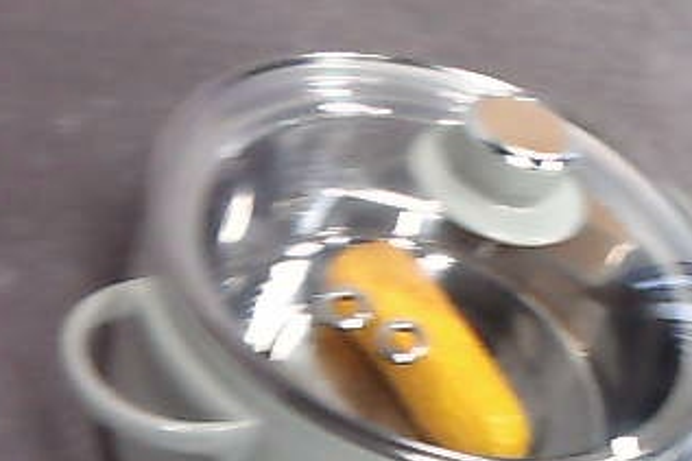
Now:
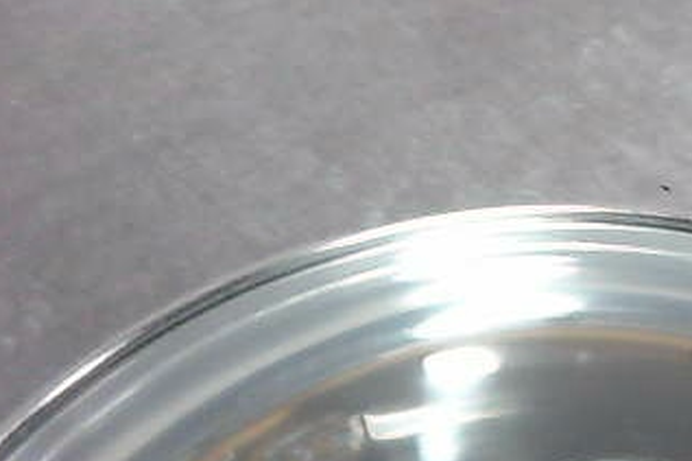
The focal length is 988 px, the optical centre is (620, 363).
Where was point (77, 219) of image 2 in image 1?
[194, 62]
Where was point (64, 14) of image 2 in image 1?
out of view
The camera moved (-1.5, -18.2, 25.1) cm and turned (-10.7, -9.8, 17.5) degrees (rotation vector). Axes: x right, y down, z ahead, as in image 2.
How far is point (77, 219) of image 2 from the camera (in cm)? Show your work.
In image 1: (194, 62)
Lens distortion: small
Corrected for the turn = (194, 62) rotated by (10.7, 9.8, -17.5) degrees = (264, -2)
Parallax in y = -2 - 219 = -221 px
Pixels from centre = -2 - 363 = -365 px
Depth = (focal length * move down - pixels from centre * move ahead) / parallax = (988 * (-18.2) - (-365) * 25.1) / (-221) = (-17981.6 - (-9161.5)) / (-221) = -8820.1 / (-221) = 39.9 cm
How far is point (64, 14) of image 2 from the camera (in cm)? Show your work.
In image 1: out of view, so can't triangulate
Depth by eye ~ 47.3 cm
